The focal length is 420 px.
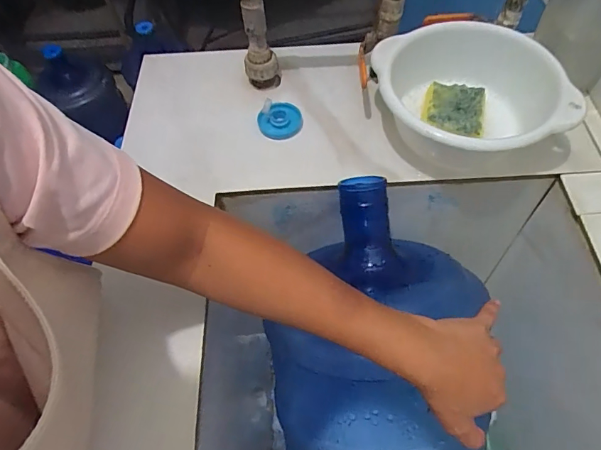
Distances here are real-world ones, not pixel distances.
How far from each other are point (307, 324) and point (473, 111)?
354 millimetres

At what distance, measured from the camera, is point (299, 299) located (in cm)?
33.7

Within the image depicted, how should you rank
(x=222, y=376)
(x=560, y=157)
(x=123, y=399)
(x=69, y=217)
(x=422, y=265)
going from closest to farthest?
1. (x=69, y=217)
2. (x=123, y=399)
3. (x=422, y=265)
4. (x=560, y=157)
5. (x=222, y=376)

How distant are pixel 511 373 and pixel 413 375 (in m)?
0.386

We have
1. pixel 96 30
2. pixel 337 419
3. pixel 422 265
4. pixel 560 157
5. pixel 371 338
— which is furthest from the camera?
pixel 96 30

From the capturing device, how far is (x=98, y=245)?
10.93 inches

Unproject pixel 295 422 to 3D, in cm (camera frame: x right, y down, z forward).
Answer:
(-0.6, 21.6, 46.2)

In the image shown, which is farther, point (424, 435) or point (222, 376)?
point (222, 376)

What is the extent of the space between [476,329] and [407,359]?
8.9 centimetres

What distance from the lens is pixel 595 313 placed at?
1.555ft

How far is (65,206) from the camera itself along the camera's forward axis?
9.63 inches

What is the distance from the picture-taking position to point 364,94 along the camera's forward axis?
0.574 meters

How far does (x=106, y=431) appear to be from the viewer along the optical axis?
0.368 m

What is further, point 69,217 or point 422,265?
point 422,265

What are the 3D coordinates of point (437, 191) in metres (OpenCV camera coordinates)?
(0.170, -0.042, 0.524)

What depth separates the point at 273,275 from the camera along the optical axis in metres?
0.335

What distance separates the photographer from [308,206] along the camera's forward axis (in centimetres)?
53.4

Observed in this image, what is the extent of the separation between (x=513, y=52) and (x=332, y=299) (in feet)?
1.288

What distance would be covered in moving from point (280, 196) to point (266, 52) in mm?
205

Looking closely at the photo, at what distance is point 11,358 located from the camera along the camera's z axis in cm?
25.4

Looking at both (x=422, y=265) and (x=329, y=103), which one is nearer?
(x=422, y=265)

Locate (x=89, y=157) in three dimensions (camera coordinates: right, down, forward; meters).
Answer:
(-0.130, -0.041, 0.262)

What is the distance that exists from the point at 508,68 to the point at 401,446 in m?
0.455
